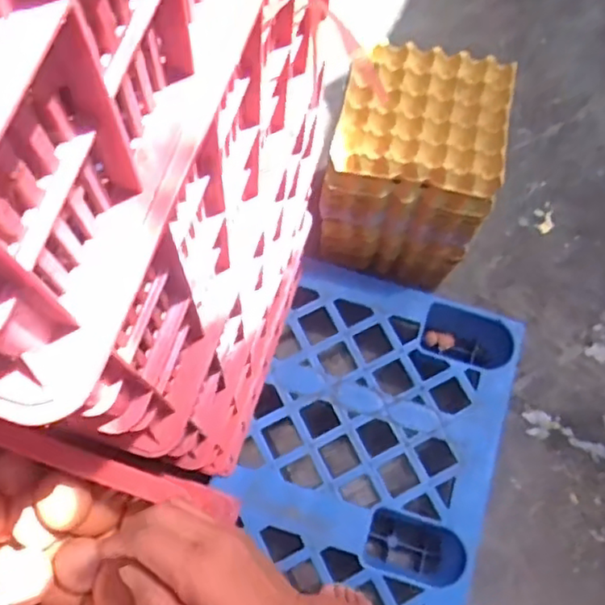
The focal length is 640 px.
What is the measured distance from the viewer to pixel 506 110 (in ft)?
3.733

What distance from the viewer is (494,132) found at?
1.117 metres

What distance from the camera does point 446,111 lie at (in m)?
1.135

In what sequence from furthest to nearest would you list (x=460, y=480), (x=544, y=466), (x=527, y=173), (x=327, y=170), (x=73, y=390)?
(x=527, y=173)
(x=544, y=466)
(x=460, y=480)
(x=327, y=170)
(x=73, y=390)

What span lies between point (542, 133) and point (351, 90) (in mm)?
817

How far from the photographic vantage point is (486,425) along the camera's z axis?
1.292 meters

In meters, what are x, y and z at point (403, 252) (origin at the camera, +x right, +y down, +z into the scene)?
(0.216, -0.108, 1.358)

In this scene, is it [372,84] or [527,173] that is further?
[527,173]

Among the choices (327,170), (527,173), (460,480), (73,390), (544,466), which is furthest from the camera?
(527,173)

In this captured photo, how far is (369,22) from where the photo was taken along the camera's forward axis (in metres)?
1.803

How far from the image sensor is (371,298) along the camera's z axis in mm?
1352

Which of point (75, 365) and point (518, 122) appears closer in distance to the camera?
point (75, 365)

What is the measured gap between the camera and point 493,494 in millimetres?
1302

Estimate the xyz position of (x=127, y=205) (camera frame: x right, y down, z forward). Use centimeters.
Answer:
(-7.4, -4.1, 26.6)

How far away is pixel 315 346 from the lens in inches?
52.29

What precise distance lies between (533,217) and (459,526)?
2.737ft

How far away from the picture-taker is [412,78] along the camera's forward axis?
1.159 m

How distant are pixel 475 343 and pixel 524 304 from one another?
0.199 m

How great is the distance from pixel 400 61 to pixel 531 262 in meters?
0.715

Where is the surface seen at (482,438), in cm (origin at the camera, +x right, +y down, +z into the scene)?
(36.5, 27.5, 128.4)

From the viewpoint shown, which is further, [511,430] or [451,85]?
[511,430]

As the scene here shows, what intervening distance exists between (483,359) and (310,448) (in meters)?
0.448

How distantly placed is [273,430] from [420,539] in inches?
15.28
